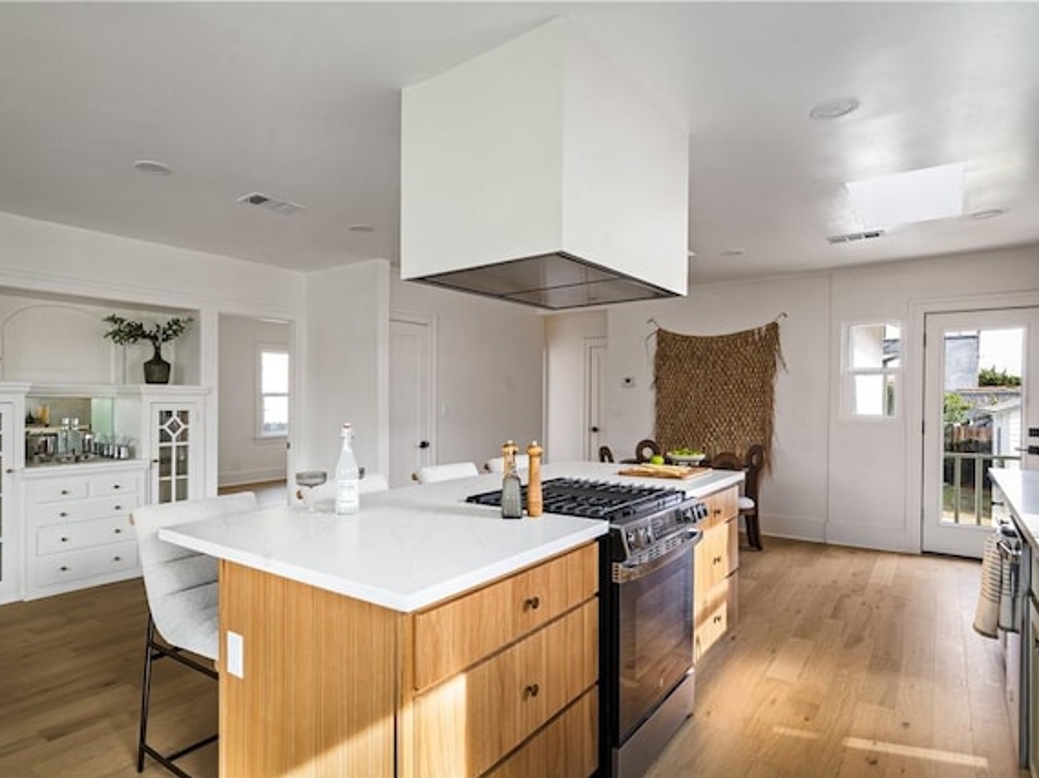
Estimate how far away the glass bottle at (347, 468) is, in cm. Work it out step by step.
Edges: (346, 423), (346, 514)
Physical span ≈ 30.6 cm
Span in the image = 514 - 423 = 91 px
Focal length ≈ 630 px
Distance = focal length · physical span / span in the image = 630 · 30.6 / 91 = 211.8 cm
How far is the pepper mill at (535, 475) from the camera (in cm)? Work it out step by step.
Edges: (534, 442), (534, 517)
Physical span ≈ 25.2 cm
Span in the image = 517 - 442 = 75 px
Distance = focal length · physical span / span in the image = 630 · 25.2 / 75 = 211.7 cm
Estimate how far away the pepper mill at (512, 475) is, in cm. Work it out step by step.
Edges: (512, 441), (511, 519)
Physical span ≈ 25.7 cm
Span in the image = √((512 - 511)² + (519 - 441)²) = 78 px
Distance = focal length · physical span / span in the image = 630 · 25.7 / 78 = 207.6 cm
